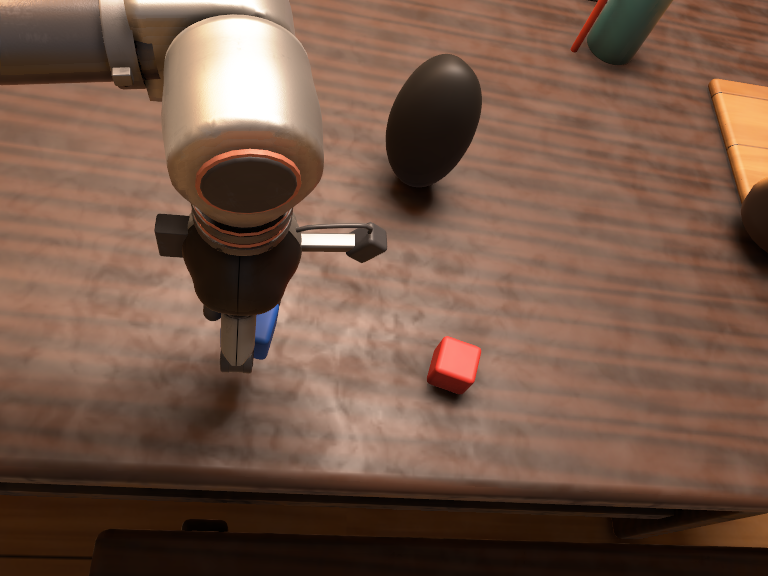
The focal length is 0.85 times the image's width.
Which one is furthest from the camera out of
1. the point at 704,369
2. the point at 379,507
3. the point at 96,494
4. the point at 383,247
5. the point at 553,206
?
the point at 379,507

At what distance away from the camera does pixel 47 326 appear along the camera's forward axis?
1.973 ft

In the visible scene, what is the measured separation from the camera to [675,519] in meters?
1.21

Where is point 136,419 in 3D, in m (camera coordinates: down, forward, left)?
(0.116, 0.581, 0.218)

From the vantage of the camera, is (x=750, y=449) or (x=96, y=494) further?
(x=96, y=494)

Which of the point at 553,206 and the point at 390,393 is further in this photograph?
the point at 553,206

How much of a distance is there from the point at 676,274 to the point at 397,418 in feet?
1.26

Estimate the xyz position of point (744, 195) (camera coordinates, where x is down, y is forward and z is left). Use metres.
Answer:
(-0.117, 0.834, -0.455)

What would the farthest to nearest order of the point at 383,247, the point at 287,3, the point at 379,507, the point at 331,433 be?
1. the point at 379,507
2. the point at 331,433
3. the point at 383,247
4. the point at 287,3

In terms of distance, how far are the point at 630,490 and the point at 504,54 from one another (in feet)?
1.86

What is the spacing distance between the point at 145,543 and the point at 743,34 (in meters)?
1.10

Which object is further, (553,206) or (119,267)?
(553,206)

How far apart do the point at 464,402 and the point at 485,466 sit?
6.4 cm

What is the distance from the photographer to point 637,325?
729 mm

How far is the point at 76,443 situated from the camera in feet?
1.84

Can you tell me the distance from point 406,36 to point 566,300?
1.325 feet

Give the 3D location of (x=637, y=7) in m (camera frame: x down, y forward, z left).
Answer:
(-0.352, 0.829, -0.318)

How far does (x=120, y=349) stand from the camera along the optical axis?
1.985 feet

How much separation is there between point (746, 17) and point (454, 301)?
73.0cm

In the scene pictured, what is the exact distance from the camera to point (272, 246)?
39.5 cm

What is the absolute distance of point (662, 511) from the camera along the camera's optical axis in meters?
1.21

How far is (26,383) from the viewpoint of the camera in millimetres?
576

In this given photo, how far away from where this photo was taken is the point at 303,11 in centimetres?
84.2
